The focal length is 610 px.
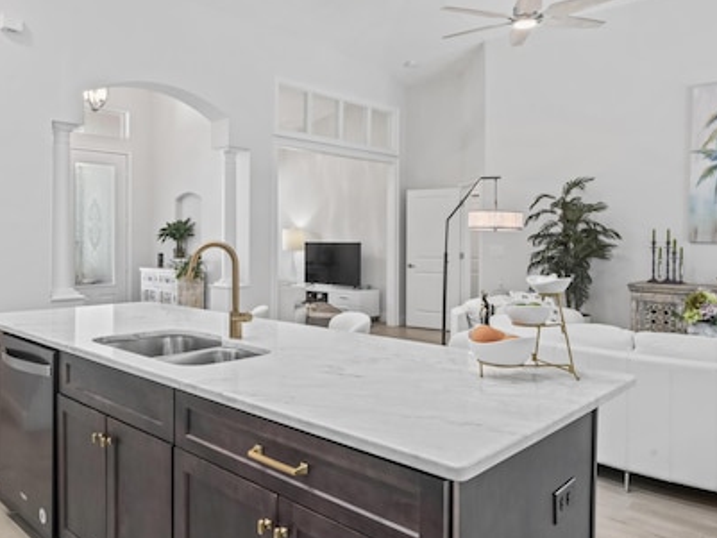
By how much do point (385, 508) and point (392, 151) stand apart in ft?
24.6

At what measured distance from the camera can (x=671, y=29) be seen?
6.35 metres

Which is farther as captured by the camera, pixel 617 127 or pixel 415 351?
pixel 617 127

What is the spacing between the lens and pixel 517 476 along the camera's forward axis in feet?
4.64

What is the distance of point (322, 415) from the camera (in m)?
1.43

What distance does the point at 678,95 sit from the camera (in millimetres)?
6372

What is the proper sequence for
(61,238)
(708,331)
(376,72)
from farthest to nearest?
(376,72)
(61,238)
(708,331)

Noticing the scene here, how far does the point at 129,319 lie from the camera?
2.93 m

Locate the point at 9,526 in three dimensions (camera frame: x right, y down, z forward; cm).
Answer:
(-160, 118, 271)

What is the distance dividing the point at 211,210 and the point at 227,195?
1873 mm

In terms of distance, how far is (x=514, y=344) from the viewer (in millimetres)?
1707

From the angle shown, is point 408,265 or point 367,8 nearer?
point 367,8

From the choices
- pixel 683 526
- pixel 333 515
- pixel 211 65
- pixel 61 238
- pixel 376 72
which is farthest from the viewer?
pixel 376 72

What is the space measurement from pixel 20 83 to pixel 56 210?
1091mm

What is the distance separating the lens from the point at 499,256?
24.4 feet

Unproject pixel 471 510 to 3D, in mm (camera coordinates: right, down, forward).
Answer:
(213, 464, 1240)

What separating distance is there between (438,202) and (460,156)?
2.27ft

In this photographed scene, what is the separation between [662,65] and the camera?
643 cm

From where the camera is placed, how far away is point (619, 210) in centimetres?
672

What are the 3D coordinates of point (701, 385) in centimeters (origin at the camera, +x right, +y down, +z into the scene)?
(162, 54, 312)

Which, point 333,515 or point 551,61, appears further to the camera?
point 551,61

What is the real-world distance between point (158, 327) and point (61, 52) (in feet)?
11.5

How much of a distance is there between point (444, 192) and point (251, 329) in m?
6.04
